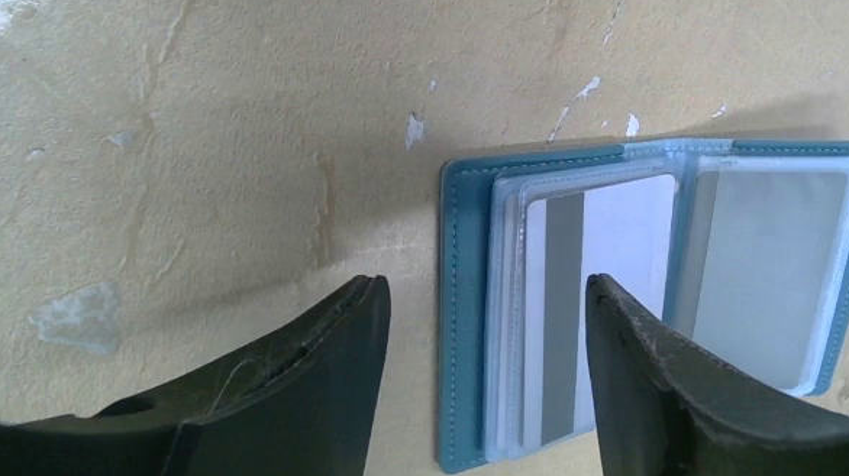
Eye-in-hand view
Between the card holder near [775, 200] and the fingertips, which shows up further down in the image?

The fingertips are further down in the image.

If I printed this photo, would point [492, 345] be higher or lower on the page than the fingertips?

In the photo, point [492, 345] appears lower than the fingertips.

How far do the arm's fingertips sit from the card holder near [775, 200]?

My estimate: 0.116 metres.

